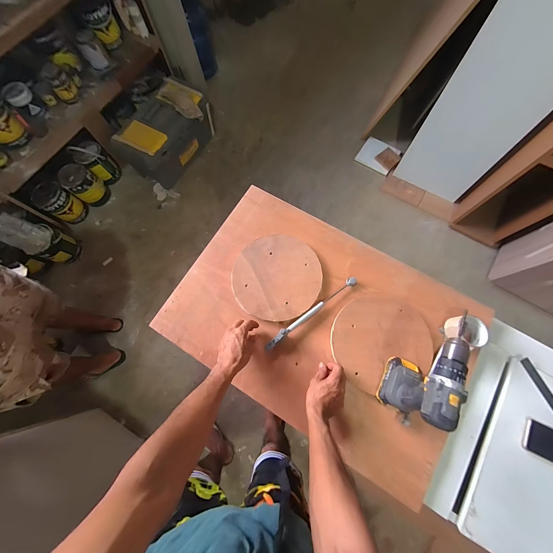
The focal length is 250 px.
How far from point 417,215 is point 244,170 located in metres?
1.067

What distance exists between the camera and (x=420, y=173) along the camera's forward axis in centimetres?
136.2

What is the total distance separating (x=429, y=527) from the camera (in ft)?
3.318

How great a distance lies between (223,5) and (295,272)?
2.253 meters

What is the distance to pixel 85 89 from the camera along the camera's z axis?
125.4 centimetres

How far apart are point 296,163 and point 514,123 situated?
1.010m

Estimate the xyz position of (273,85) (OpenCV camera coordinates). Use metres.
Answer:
(-0.023, -1.321, 1.698)

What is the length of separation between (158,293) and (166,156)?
751mm

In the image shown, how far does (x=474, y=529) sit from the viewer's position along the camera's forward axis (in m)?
0.560

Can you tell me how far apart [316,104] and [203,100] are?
0.739m

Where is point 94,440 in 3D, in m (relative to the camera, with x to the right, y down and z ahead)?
(-0.743, 0.670, 1.005)

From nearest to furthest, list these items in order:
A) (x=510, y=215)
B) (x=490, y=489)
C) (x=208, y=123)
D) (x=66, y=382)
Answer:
(x=490, y=489)
(x=66, y=382)
(x=510, y=215)
(x=208, y=123)

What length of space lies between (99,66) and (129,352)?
1.455 m

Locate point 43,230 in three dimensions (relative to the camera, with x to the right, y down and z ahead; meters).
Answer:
(-1.115, -0.220, 1.178)

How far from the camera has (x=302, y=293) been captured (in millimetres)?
699

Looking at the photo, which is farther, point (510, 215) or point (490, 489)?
point (510, 215)

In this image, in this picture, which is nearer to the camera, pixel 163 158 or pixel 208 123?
pixel 163 158

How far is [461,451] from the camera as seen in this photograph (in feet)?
1.988

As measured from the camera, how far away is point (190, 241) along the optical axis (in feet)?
4.611

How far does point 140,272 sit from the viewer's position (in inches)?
53.77

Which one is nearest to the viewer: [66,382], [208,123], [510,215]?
[66,382]

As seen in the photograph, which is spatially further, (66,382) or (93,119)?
(93,119)

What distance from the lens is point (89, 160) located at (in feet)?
4.356
